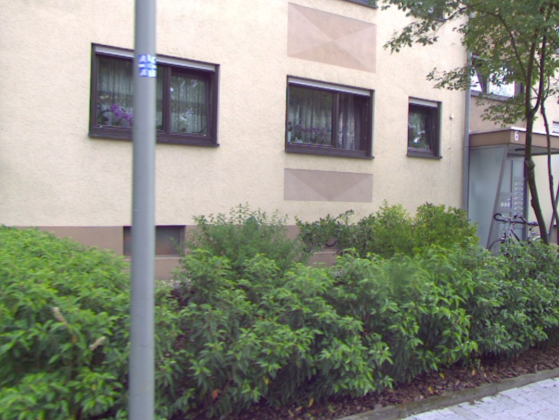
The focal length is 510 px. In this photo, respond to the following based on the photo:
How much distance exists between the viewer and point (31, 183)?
21.8 ft

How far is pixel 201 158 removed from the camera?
26.0 feet

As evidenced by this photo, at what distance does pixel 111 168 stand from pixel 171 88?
1.70 metres

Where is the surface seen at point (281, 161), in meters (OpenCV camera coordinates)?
(0.04, -0.80, 8.68)

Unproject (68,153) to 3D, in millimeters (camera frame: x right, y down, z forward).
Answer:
(-2885, -739, 6881)

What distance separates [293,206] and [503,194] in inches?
230

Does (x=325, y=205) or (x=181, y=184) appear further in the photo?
(x=325, y=205)

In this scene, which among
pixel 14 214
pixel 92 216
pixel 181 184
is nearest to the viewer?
pixel 14 214

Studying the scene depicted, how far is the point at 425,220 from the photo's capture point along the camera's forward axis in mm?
7665

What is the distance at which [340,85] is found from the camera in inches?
370

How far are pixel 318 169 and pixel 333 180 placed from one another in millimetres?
392

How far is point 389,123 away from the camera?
9.99 metres

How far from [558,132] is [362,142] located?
267 inches

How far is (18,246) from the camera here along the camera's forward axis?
4089 millimetres

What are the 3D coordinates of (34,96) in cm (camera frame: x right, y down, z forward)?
(-323, -144, 661)

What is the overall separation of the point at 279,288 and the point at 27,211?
3528 millimetres

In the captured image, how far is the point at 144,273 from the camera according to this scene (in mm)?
7521

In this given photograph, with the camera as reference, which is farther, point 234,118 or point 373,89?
point 373,89

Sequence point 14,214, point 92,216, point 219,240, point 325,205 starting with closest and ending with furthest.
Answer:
point 219,240 → point 14,214 → point 92,216 → point 325,205

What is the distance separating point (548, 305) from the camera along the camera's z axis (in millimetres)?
4376

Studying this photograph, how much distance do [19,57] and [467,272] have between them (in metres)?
5.93

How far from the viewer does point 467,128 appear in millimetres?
11187
